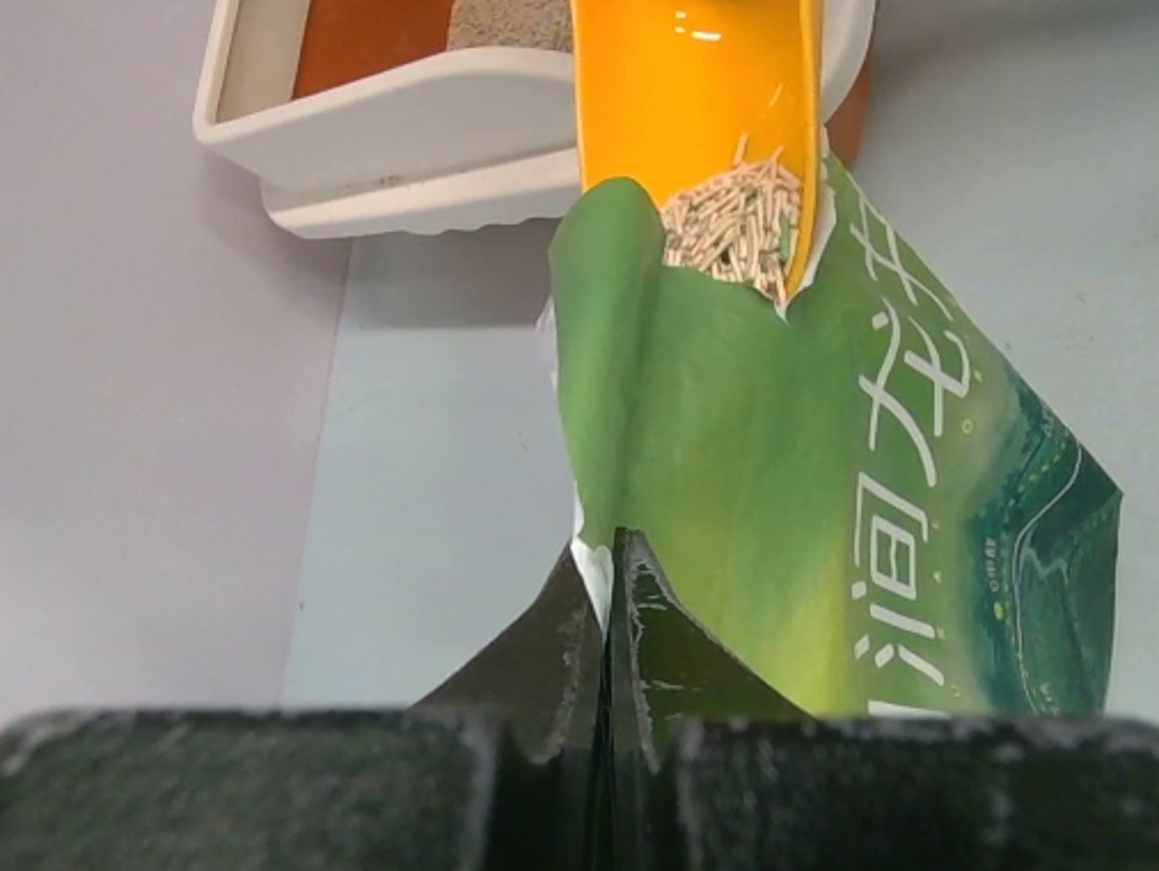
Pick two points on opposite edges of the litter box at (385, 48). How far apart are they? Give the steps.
True size ≈ 20.0 cm
Edge pixels: (209, 48), (555, 48)
Size in pixels = 555 - 209 = 346 px
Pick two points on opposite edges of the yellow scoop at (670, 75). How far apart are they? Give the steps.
True size ≈ 5.3 cm
Edge pixels: (576, 75), (818, 75)
Size in pixels = 818 - 576 = 242 px
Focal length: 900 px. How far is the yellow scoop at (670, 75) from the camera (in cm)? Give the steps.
Distance from the camera = focal length × true size / size in pixels = 900 × 5.3 / 242 = 19.7 cm
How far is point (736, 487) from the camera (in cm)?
16.4
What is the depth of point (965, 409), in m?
0.233
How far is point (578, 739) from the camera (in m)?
0.066
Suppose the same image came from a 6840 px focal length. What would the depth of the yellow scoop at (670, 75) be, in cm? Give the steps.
Distance from the camera = focal length × true size / size in pixels = 6840 × 5.3 / 242 = 149.8 cm
